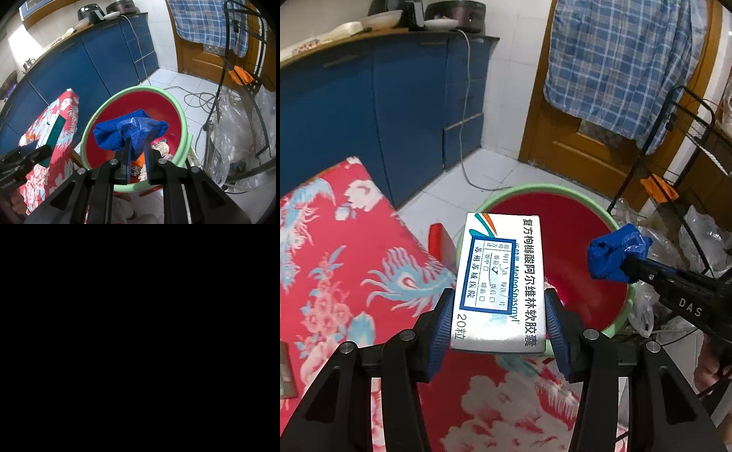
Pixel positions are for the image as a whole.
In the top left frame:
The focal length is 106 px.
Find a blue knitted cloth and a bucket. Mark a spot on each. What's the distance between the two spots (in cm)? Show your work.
Blue knitted cloth: pixel (117, 134), depth ≈ 12.5 cm
Bucket: pixel (183, 117), depth ≈ 18.1 cm
Difference in the image plane ≈ 10.9 cm
Depth difference = 18.1 - 12.5 = 5.6 cm
Total distance = sqrt(difference in the image plane^2 + depth difference^2) = sqrt(10.9^2 + 5.6^2) = 12.3 cm
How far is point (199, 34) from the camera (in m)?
0.61
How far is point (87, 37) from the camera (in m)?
0.56
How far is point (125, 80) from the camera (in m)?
1.01
